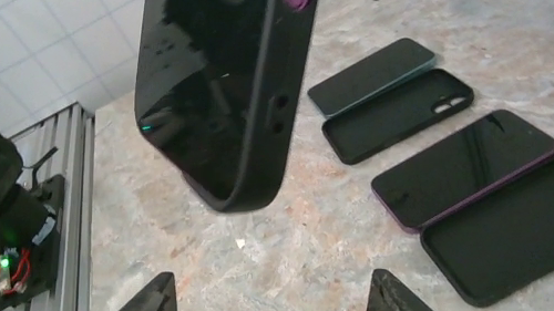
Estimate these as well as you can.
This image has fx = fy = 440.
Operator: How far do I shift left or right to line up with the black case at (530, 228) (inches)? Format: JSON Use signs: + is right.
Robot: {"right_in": 7.5}
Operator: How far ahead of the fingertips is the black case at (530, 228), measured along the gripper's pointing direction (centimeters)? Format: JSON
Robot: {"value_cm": 18.7}
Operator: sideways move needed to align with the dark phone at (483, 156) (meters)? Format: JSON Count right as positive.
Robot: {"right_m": 0.183}
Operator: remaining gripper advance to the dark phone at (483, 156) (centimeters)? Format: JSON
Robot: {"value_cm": 25.7}
